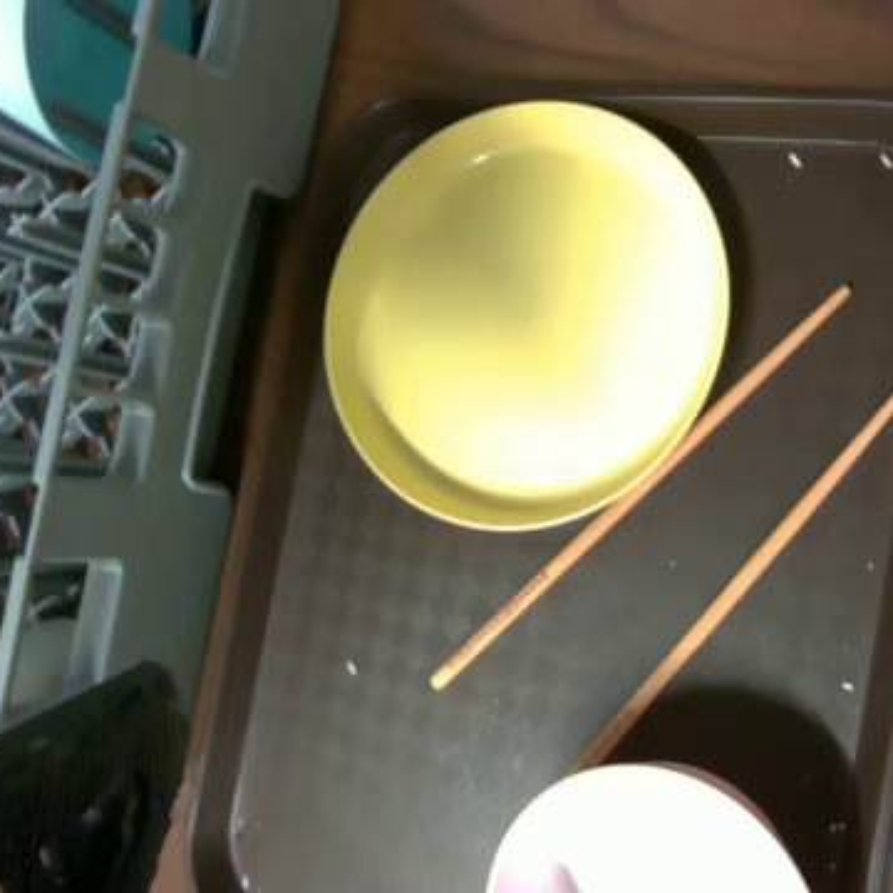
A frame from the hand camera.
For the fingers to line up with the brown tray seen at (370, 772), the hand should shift 9 cm to the left.
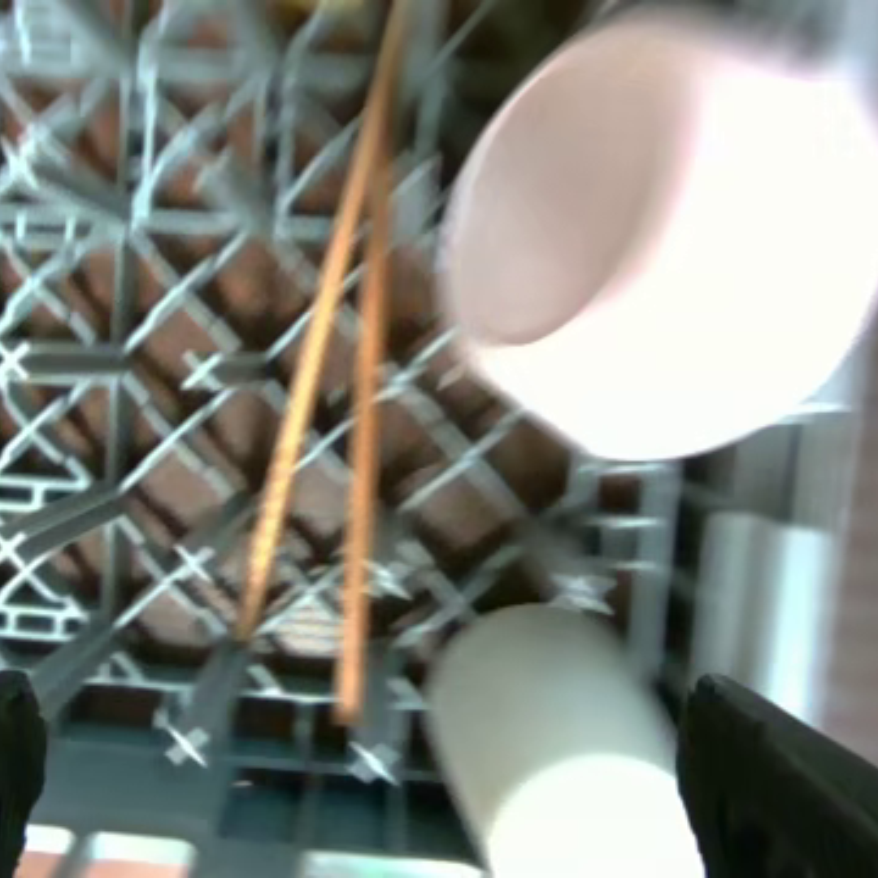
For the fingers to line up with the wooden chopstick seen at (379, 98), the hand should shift 1 cm to the right.
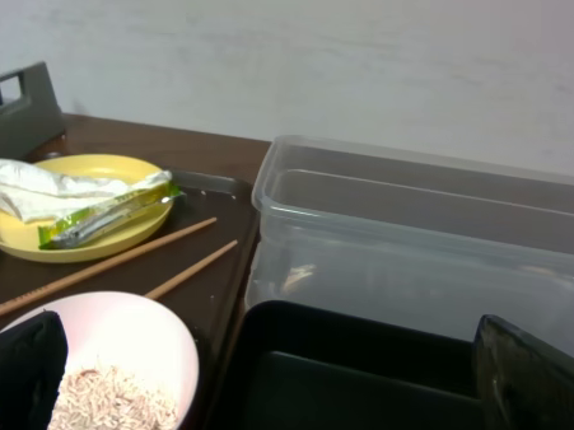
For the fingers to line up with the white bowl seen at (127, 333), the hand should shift 9 cm to the left.
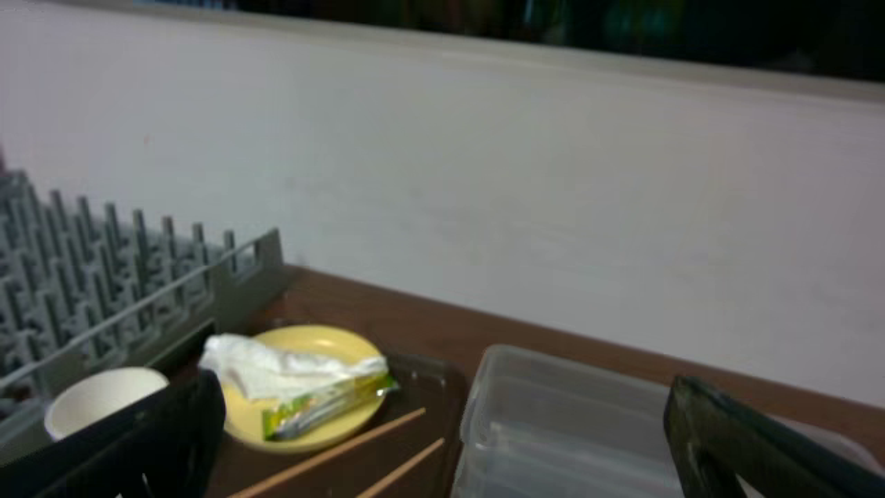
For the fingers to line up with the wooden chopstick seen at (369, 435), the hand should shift 7 cm to the left.
